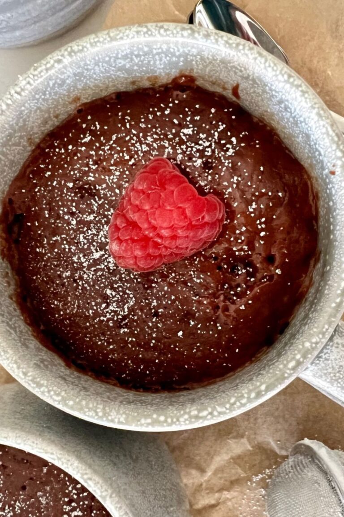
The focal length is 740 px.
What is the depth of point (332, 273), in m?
0.153
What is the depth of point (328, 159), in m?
0.152
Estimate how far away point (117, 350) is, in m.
0.173
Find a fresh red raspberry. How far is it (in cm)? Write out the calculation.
Location: (162, 219)
Endpoints: (109, 251), (212, 194)
Size in the image = sqrt((212 - 109)**2 + (251 - 194)**2) = 118 px
Real size ~ 2.4 cm
Distance = focal length * real size / size in the image = 740 * 2.4 / 118 = 15.1 cm
